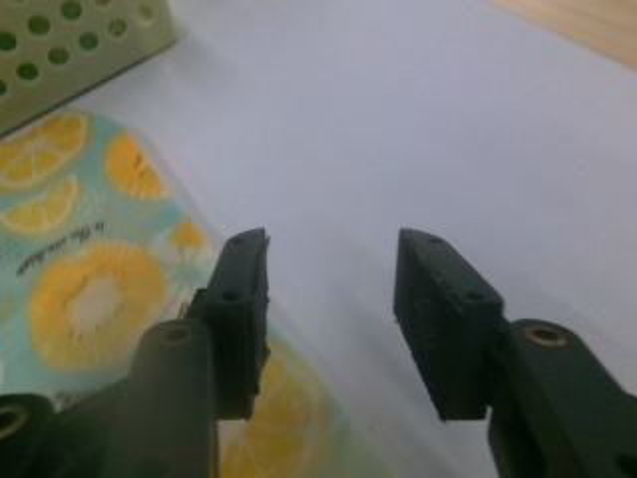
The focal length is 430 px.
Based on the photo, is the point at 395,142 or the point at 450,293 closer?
the point at 450,293

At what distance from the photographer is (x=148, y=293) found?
144 mm

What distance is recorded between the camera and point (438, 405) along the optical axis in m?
0.081

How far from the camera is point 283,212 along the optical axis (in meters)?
0.159

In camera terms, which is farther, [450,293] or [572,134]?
[572,134]

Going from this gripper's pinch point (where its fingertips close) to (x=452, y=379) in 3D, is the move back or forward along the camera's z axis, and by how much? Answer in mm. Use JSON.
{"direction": "back", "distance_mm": 37}

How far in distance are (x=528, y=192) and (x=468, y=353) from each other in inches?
3.94

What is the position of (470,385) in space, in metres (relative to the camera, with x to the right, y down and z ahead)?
(0.026, 0.025, 0.076)

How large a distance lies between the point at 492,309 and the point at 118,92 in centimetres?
19.9

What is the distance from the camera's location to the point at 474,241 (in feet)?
0.479

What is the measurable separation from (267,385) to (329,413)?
20 millimetres

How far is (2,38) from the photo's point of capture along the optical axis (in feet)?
0.550

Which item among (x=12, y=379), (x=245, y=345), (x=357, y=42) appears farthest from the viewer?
(x=357, y=42)

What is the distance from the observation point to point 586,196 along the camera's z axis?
0.152 meters

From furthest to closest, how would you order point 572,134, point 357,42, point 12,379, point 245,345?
point 357,42
point 572,134
point 12,379
point 245,345

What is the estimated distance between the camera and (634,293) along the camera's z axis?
133 millimetres

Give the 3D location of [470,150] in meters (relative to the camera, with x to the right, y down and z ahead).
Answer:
(0.057, -0.033, 0.166)

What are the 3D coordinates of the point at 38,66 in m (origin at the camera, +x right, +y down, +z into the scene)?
(-0.123, -0.076, 0.182)

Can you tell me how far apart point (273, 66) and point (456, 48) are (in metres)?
0.084

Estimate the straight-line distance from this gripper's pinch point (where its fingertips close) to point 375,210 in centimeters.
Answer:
4.9

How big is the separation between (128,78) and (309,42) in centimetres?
9.1

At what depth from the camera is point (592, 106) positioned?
171 millimetres

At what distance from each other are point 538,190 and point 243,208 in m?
0.105

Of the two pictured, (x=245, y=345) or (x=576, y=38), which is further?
(x=576, y=38)

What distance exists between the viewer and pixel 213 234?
156 millimetres

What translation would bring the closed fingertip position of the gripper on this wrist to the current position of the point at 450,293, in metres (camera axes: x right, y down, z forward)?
(0.021, 0.003, -0.036)

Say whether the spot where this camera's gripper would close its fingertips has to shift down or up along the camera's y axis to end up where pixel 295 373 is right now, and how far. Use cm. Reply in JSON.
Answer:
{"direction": "down", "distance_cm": 3.3}
